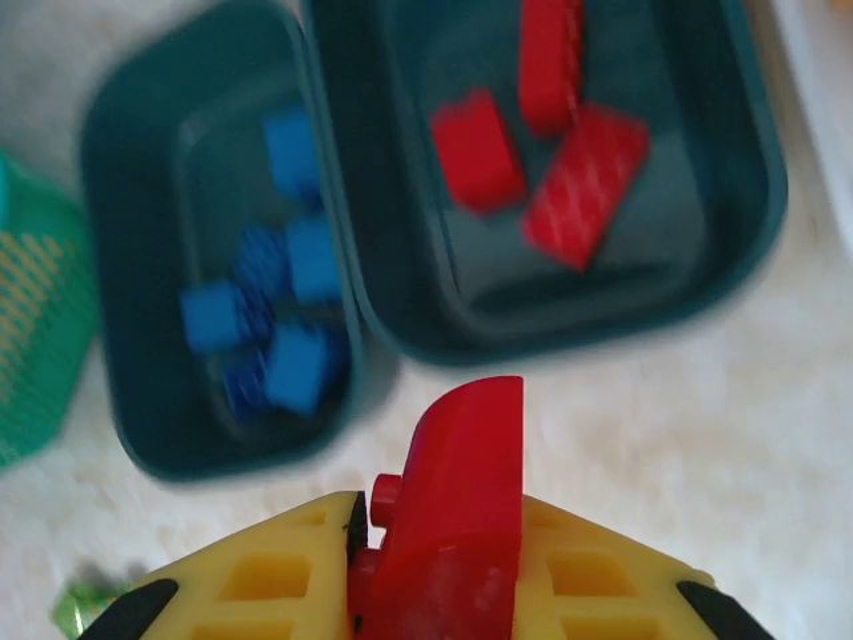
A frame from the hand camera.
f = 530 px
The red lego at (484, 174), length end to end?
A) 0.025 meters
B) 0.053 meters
B
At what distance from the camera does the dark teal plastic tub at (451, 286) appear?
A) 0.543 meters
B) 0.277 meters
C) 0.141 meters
B
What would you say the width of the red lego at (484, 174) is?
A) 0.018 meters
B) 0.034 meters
B
